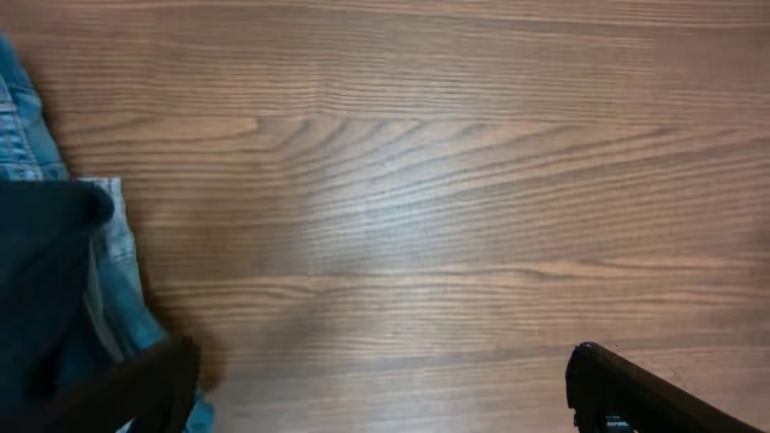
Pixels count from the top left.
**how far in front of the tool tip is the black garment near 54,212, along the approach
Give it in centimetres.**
6.6 centimetres.

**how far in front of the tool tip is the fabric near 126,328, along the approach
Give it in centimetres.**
11.9 centimetres.

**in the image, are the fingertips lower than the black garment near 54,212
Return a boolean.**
True.

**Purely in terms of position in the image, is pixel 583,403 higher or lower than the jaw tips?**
Lower.

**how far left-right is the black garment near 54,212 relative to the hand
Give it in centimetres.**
Left 13.0 centimetres.

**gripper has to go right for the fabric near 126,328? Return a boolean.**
False

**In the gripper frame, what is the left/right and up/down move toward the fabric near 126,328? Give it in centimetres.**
Left 16.4 centimetres; down 10.0 centimetres.

